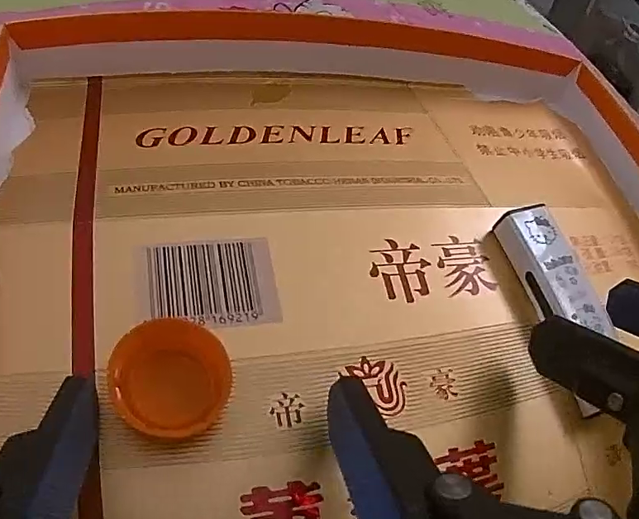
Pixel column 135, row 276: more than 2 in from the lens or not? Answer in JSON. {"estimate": true}
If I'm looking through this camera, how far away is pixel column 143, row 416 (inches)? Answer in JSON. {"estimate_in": 4.4}
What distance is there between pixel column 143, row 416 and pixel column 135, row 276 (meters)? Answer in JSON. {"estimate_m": 0.042}
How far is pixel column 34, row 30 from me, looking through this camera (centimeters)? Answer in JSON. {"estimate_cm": 16.4}
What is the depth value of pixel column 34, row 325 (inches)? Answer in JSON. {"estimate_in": 4.7}
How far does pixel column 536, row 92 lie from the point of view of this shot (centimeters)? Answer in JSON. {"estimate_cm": 26.0}
